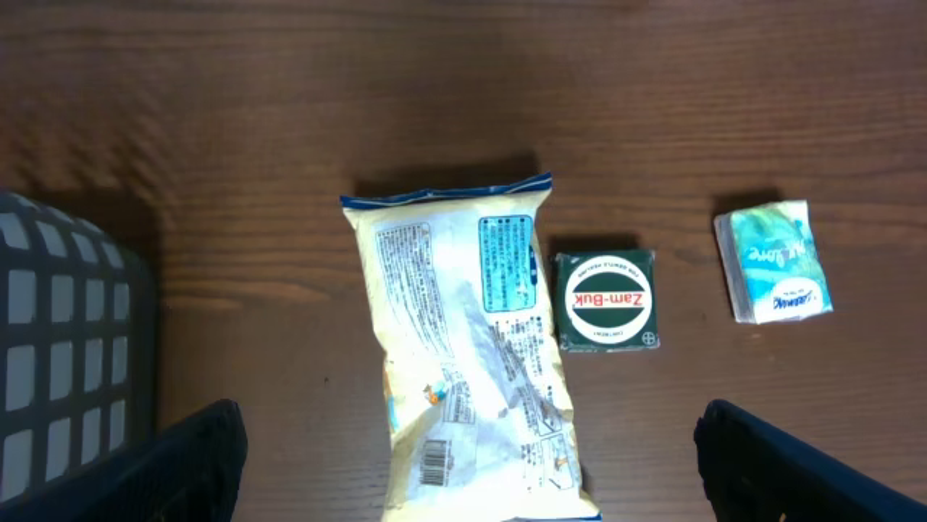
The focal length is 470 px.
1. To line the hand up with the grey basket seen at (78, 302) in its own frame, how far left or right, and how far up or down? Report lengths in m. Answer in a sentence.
In gripper coordinates, pointing the fingers straight at the grey basket seen at (78, 302) calls for a shift of 0.196 meters left and 0.050 meters down.
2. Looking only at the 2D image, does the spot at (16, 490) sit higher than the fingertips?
No.
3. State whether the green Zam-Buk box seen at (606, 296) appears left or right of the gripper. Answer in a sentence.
Compared with the jaws, the green Zam-Buk box seen at (606, 296) is off to the right.
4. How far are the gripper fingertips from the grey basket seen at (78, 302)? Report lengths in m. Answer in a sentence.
The grey basket seen at (78, 302) is located 0.241 meters from the end effector's fingertips.
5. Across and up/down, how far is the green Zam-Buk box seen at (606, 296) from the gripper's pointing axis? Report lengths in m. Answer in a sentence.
The sideways and vertical offset from the gripper's axis to the green Zam-Buk box seen at (606, 296) is 0.088 meters right and 0.079 meters down.
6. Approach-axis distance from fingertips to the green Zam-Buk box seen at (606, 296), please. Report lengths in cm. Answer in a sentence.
The remaining forward travel before the fingers are even with the green Zam-Buk box seen at (606, 296) is 18.7 centimeters.
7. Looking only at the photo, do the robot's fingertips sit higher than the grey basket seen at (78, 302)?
No.
